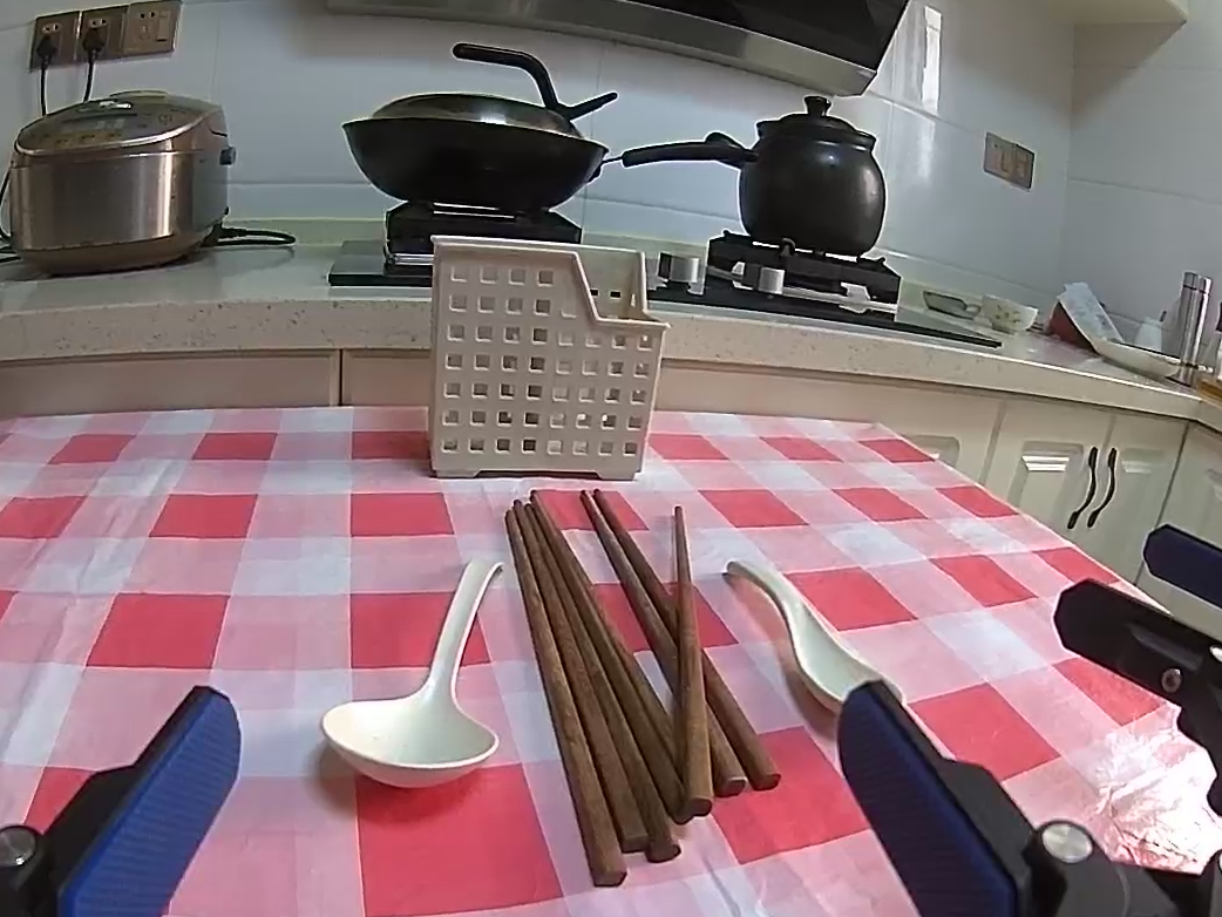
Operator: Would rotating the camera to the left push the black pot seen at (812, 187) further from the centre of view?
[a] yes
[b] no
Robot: [a] yes
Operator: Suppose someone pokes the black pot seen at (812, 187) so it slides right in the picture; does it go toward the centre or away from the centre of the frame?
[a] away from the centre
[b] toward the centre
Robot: [a] away from the centre
